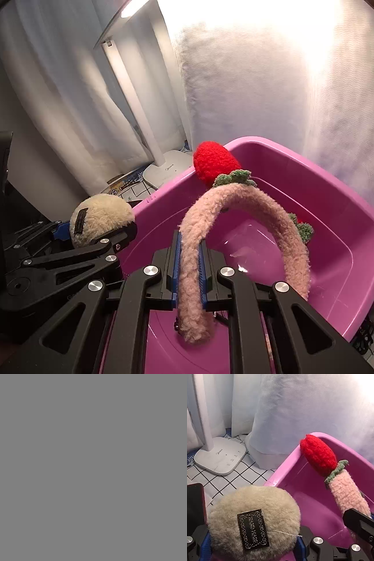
Operator: Please tell me the depth of the spot at (234, 501) as seen from the camera.
(A) 4.3 cm
(B) 8.5 cm
Robot: (B)
Operator: Between the dark red phone @ (191, 508) and the white desk lamp @ (219, 457), which is further from where the shot was taken?
(A) the white desk lamp
(B) the dark red phone
Robot: (A)
Operator: Could you figure out which of the spot at (282, 423) and the spot at (299, 487) is farther away?
(A) the spot at (299, 487)
(B) the spot at (282, 423)
Robot: (A)
